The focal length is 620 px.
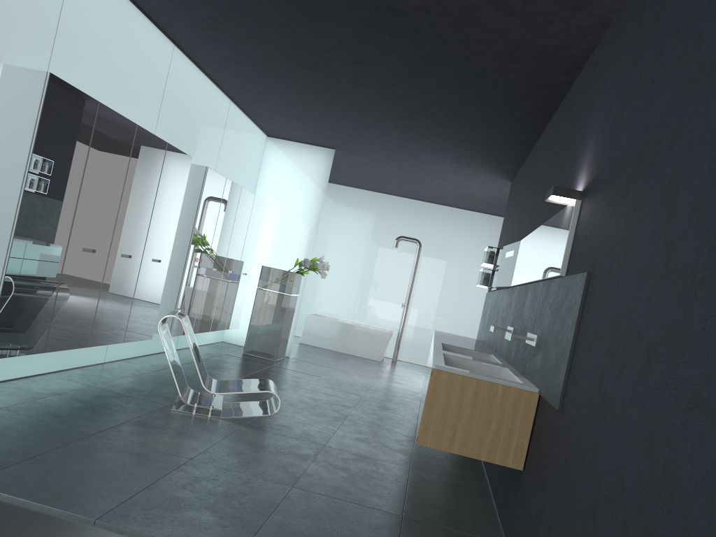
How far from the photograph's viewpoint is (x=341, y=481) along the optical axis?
188 inches

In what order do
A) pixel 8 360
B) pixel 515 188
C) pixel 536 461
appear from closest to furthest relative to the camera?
pixel 536 461, pixel 8 360, pixel 515 188

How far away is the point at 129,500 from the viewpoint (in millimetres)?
3602

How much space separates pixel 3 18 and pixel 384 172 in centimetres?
817

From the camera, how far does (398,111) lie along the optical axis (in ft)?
25.9

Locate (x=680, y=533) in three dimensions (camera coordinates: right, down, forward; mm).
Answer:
(917, 714, 1762)

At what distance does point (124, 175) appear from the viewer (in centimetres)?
598

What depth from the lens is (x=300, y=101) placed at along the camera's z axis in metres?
8.46

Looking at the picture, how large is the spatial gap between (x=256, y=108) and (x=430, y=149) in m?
2.71

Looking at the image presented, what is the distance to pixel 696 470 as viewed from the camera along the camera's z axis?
175cm

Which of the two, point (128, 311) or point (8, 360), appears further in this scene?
point (128, 311)

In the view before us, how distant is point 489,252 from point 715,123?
6853 millimetres

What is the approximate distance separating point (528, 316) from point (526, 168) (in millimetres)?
3730

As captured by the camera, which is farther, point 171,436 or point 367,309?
point 367,309

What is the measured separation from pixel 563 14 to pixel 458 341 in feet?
14.1

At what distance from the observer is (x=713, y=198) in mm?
2043

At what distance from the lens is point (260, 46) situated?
6.65 metres

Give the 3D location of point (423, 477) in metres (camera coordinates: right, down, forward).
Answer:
(0.57, 1.70, 5.39)

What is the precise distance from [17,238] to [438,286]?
10.8 meters

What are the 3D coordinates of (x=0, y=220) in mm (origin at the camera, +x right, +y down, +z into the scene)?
(-2688, -462, 4659)

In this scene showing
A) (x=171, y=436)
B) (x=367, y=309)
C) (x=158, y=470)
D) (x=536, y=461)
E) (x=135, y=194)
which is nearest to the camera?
(x=536, y=461)

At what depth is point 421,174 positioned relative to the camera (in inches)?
455

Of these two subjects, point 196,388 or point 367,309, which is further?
point 367,309
